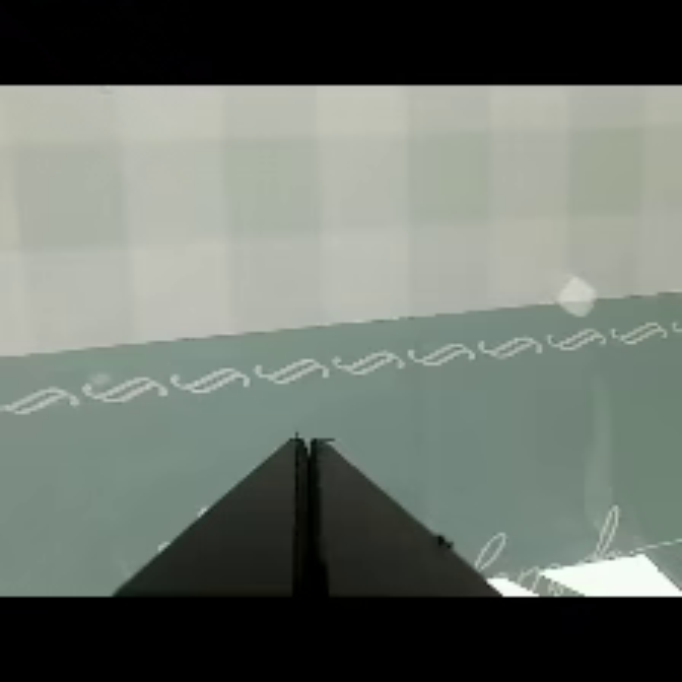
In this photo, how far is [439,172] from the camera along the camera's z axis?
317 millimetres

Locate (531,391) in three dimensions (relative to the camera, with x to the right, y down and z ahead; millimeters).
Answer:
(102, 18, 349)

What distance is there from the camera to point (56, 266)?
0.928 ft

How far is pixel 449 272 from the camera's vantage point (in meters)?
0.327

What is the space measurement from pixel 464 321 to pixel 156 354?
138 mm

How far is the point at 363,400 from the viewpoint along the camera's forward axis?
0.327 m

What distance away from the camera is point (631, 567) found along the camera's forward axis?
1.253 feet

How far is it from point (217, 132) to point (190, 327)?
0.079 metres

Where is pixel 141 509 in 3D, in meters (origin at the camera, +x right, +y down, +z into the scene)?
(-0.074, 0.066, 0.308)

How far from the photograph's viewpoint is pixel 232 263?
0.300 metres

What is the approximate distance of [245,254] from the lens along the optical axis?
301 millimetres

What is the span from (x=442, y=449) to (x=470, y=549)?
54mm

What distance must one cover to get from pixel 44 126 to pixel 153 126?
40 mm

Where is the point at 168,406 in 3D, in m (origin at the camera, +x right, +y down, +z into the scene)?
(-0.062, 0.022, 0.304)

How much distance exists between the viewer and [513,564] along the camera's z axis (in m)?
0.362

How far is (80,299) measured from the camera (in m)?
0.287

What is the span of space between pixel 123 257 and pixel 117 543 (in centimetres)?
12.0

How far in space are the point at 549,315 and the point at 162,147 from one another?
7.48 inches
